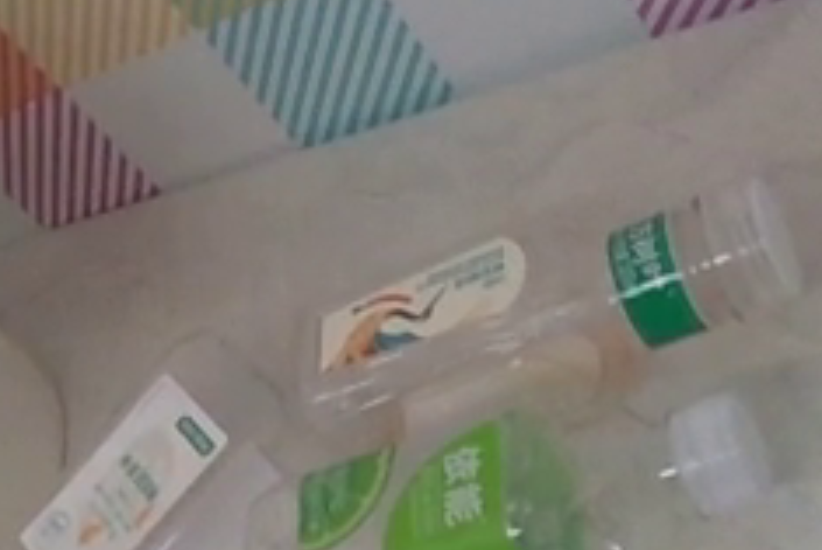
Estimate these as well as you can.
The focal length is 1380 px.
**Question:** Test: the white-capped green-labelled bottle @ (547, 313) width greater than 4 cm?
a: No b: Yes
**Answer:** b: Yes

**Question:** Checking: how far is the white-capped green-labelled bottle @ (547, 313) from my camera right now?
a: 43.0 cm b: 61.7 cm
**Answer:** a: 43.0 cm

**Question:** What's the overall length of the white-capped green-labelled bottle @ (547, 313)?
a: 16.1 cm b: 28.5 cm c: 50.3 cm
**Answer:** a: 16.1 cm

